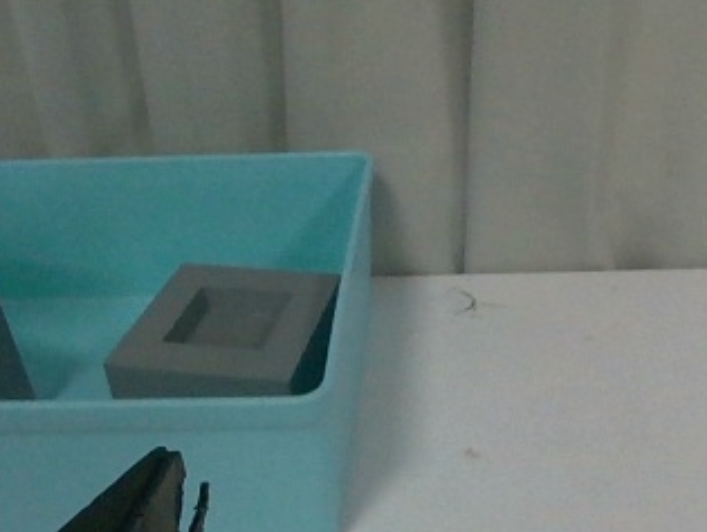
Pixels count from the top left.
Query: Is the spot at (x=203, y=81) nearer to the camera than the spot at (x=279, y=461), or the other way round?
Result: spot at (x=279, y=461)
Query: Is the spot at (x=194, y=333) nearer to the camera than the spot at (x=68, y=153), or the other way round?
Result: spot at (x=194, y=333)
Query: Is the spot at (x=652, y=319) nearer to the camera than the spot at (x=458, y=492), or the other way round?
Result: spot at (x=458, y=492)
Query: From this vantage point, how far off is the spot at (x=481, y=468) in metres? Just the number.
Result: 0.458
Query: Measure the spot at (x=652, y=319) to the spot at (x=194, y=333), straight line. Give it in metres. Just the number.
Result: 0.286
